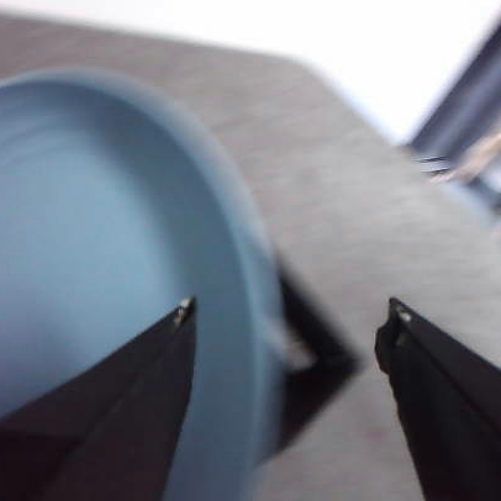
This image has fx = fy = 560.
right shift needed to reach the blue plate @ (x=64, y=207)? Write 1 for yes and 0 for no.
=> 0
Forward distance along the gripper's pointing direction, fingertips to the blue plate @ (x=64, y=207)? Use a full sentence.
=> For the fingertips to be even with the blue plate @ (x=64, y=207), the arm must advance 6.6 centimetres.
